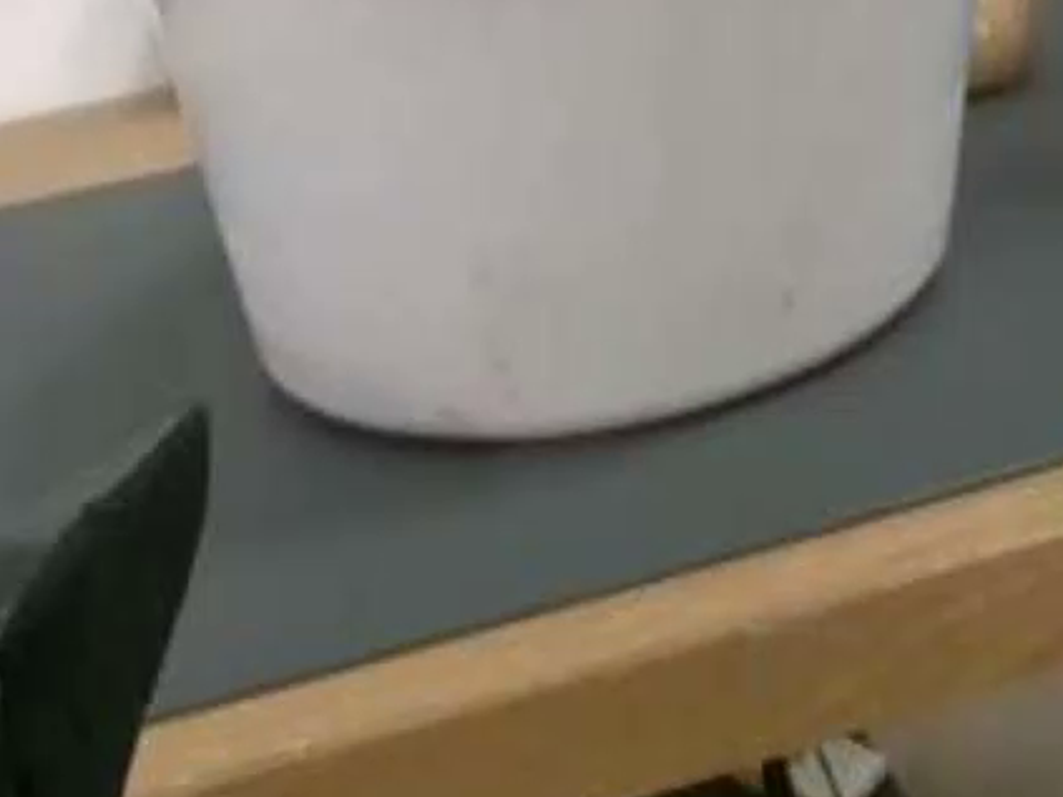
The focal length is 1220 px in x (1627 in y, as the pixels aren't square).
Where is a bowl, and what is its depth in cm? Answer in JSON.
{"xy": [581, 104], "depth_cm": 24.6}
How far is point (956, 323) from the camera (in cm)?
31.0
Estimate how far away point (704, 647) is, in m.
0.226
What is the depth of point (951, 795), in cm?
137.9
